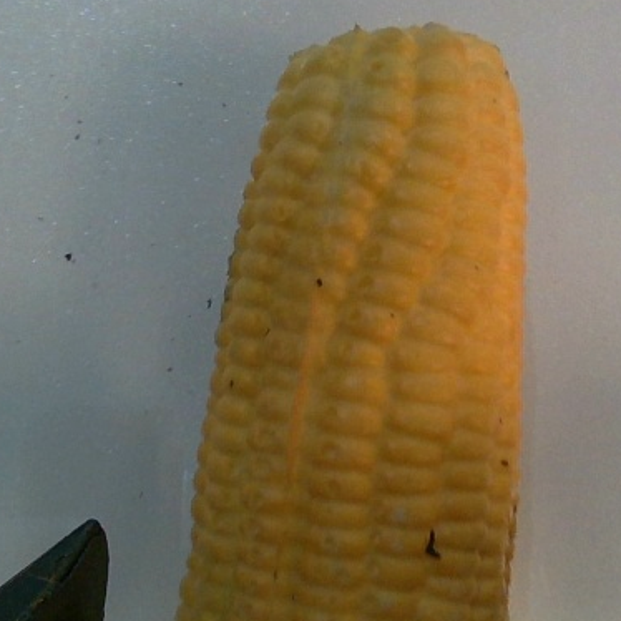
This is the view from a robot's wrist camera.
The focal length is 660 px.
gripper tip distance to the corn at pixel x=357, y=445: 0.026 m
